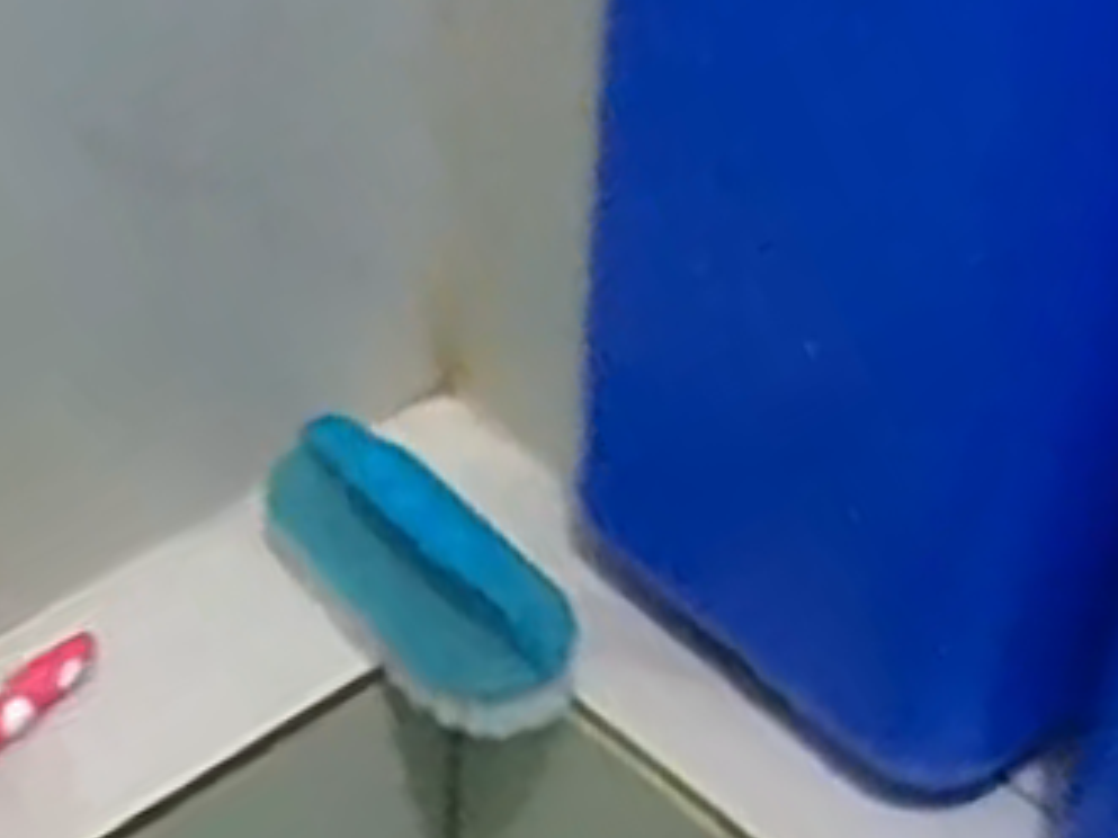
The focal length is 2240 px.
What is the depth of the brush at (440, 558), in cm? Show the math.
Edges: (289, 445), (561, 718)
Real size across the line of sight ~ 11.9 cm
Apparent size = sqrt((561 - 289)**2 + (718 - 445)**2) = 385 px
Depth = focal length * real size / apparent size = 2240 * 11.9 / 385 = 69.2 cm
